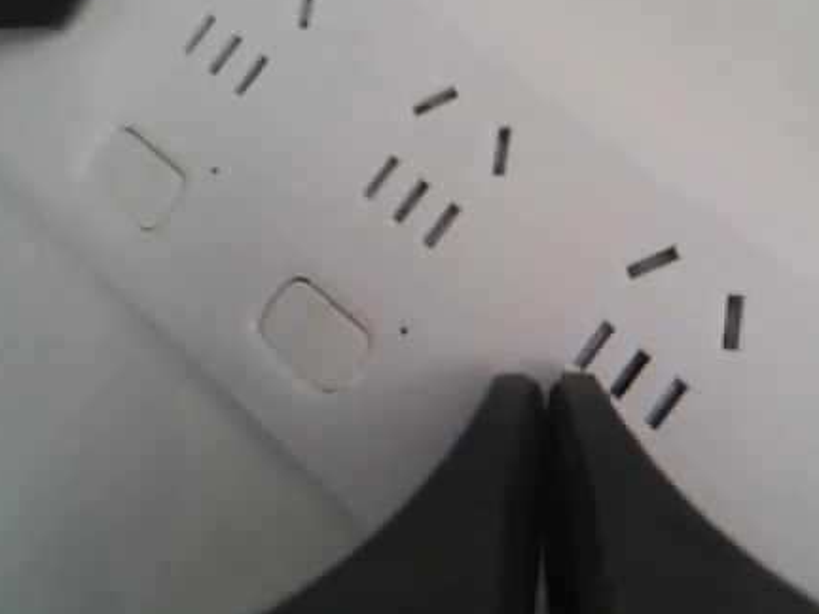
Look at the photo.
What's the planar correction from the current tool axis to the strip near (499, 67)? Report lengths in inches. 0.2 to the left, 1.9 up
